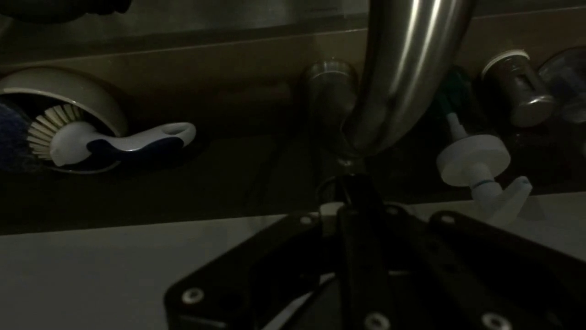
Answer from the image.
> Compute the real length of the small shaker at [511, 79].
Around 7.9 cm
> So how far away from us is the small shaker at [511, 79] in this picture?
Around 32.7 cm
